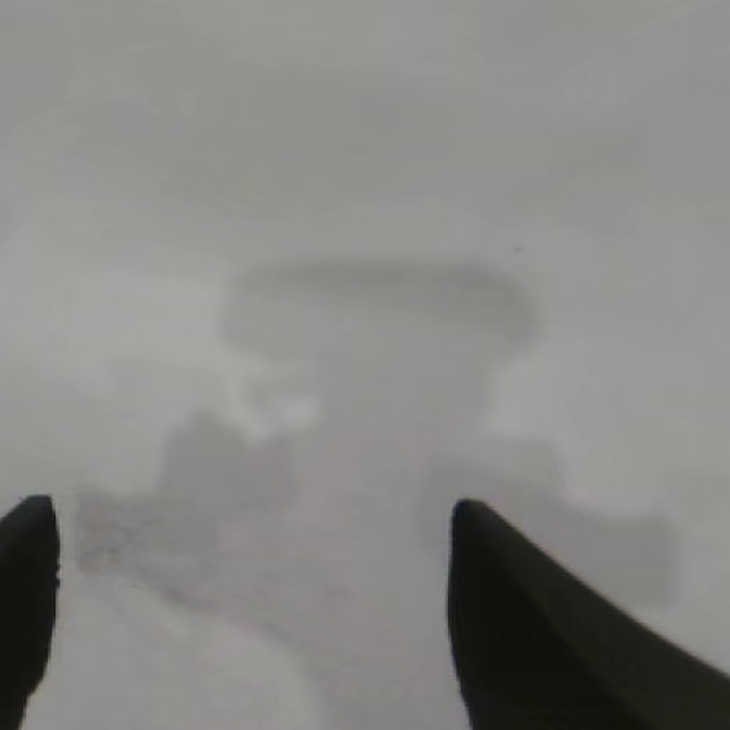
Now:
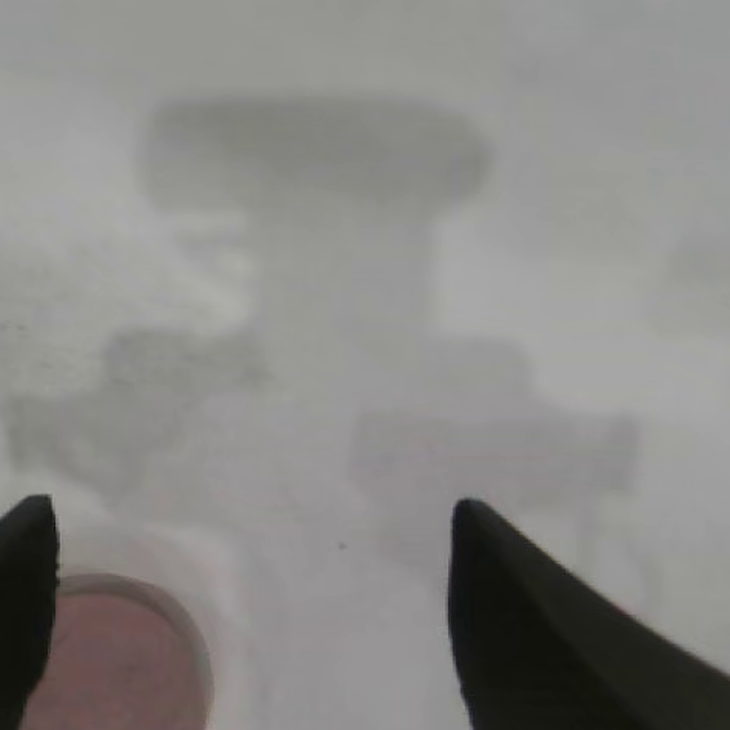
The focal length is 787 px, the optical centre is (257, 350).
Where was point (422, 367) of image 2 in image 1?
hidden
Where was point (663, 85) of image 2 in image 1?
[701, 320]
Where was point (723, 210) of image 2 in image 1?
out of view
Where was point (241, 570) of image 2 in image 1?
out of view
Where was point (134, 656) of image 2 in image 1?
out of view
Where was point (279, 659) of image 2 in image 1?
out of view
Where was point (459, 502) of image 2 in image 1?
on the gripper
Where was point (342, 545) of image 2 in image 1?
out of view
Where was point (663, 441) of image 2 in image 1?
out of view
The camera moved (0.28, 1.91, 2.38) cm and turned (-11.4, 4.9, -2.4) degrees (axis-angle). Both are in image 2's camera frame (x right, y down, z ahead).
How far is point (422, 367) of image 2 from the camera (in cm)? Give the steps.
Same point in image 1: hidden, so can't triangulate
Depth by eye ≈ 21.7 cm
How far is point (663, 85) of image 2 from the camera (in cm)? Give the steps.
Same point in image 1: (701, 320)
Lens distortion: small
With the camera's turn undone = (701, 320) rotated by (11.4, -4.9, 2.4) degrees = (630, 182)
Disparity in y = 182 - 85 = 97 px
Pixels from centre = 182 - 350 = -168 px
Depth = (focal length * move down - pixels from centre * move ahead) / disparity = (787 * 1.91 - (-168) * 2.38) / 97 = (1503.17 - (-399.84)) / 97 = 1903.01 / 97 = 19.6 cm
